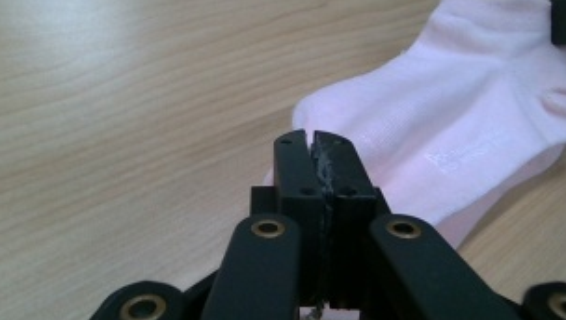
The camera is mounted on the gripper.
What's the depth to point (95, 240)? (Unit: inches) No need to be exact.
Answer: 5 inches
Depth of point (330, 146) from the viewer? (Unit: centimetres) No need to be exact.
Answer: 10 centimetres
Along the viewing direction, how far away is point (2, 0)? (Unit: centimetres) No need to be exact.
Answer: 19 centimetres
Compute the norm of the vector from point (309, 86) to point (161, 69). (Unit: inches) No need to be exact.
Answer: 3 inches
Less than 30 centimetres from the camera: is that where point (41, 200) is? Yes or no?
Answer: yes
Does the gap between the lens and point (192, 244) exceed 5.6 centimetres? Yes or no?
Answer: yes
